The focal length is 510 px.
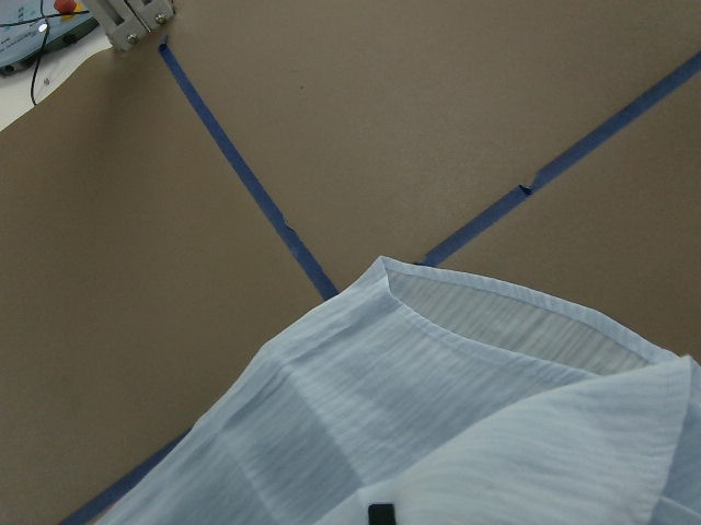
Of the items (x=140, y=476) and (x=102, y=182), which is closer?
(x=140, y=476)

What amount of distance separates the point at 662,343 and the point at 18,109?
0.828 metres

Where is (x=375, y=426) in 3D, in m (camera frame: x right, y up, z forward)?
(0.012, -0.083, 0.253)

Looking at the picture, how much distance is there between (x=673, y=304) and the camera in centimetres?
23.7

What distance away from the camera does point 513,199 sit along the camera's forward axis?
0.947 feet

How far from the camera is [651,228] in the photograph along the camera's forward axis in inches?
10.09

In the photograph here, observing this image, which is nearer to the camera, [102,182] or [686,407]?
[686,407]

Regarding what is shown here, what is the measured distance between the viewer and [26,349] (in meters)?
0.359

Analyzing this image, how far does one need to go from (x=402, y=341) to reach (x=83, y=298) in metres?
0.240

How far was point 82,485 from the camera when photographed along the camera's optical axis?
294 millimetres

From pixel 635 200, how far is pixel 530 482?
0.163m

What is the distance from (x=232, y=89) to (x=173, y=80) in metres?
0.071

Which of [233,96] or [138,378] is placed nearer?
[138,378]

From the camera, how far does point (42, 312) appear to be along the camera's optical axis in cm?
37.1

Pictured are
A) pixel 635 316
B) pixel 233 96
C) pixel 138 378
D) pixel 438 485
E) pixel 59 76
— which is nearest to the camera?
pixel 438 485

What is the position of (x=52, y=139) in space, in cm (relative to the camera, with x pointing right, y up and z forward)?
(-27.8, 11.3, 46.8)

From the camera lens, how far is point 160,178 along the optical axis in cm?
39.5

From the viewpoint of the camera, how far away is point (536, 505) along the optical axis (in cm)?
17.8

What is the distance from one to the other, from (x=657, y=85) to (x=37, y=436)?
43.4 cm

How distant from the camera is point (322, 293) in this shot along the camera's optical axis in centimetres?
30.1

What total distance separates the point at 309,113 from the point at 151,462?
25.4 cm

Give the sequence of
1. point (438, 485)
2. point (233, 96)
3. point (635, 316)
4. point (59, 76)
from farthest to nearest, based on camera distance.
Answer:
point (59, 76) → point (233, 96) → point (635, 316) → point (438, 485)

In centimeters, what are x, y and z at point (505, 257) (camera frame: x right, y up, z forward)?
(8.3, 0.2, 27.4)
